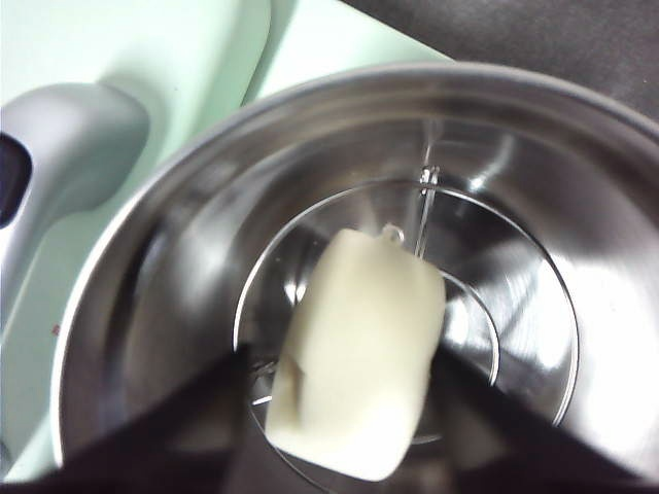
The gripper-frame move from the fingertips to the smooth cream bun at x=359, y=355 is 4 millimeters right, 9 millimeters up and 12 millimeters back.
